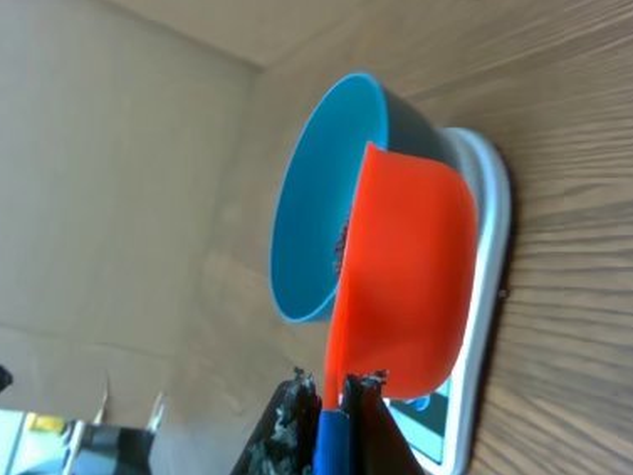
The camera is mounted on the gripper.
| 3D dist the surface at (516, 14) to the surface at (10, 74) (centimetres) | 88.3 |
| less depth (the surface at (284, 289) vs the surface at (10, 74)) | surface at (284, 289) |
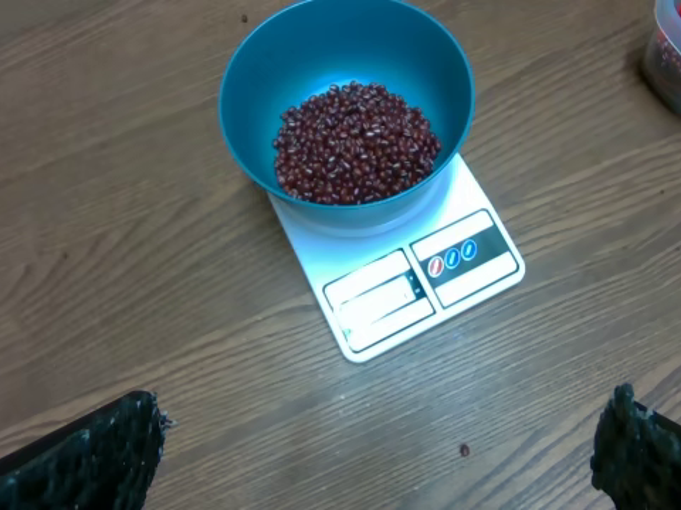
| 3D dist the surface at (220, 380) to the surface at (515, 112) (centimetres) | 33.5 |
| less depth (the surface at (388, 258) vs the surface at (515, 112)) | surface at (388, 258) |
